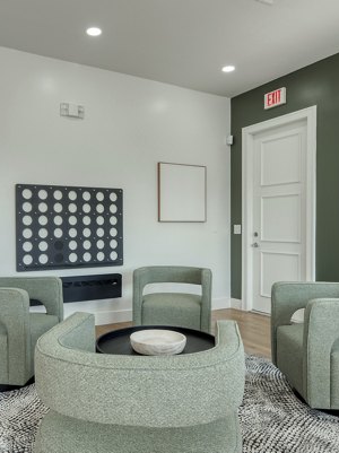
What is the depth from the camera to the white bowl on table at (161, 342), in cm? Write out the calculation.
Opposite edges: (129, 342), (186, 342)
True span across the view ≈ 30.0 cm
Span in pixels = 186 - 129 = 57 px
Focal length ≈ 380 px
Depth = focal length · true span / span in pixels = 380 · 30.0 / 57 = 200.0 cm
